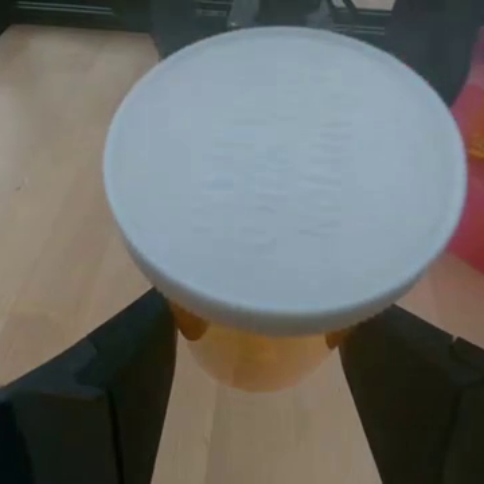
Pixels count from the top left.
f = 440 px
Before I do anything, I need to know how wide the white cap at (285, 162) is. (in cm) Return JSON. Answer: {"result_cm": 4.4}
